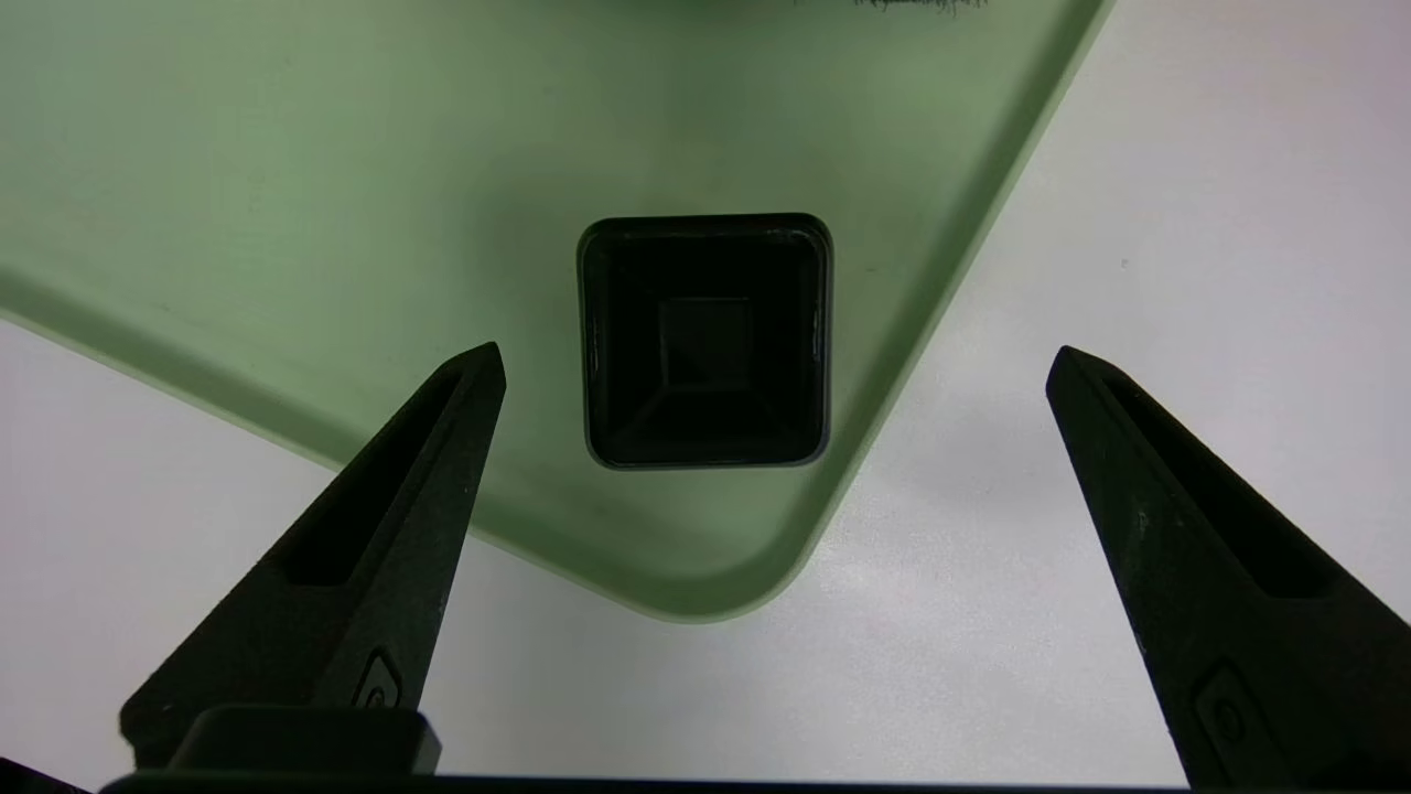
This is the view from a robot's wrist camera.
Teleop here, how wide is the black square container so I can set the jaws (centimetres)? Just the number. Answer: 4.0
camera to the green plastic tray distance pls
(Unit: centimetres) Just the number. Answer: 18.7
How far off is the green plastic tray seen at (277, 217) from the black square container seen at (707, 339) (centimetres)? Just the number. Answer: 14.0
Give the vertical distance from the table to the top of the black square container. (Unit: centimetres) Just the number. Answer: 8.0
